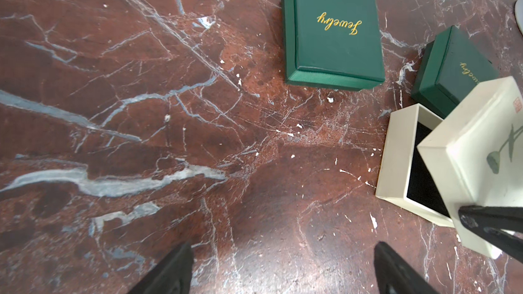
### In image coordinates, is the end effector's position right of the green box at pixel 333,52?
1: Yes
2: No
2

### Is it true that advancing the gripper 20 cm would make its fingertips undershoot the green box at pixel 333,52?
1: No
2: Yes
1

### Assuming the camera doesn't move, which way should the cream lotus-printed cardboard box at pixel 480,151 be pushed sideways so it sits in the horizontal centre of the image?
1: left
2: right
1

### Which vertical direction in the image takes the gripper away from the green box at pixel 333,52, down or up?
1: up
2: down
2

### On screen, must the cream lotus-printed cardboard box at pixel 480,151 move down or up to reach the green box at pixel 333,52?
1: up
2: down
1

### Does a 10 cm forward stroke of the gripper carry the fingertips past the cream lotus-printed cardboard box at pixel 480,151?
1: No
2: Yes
2

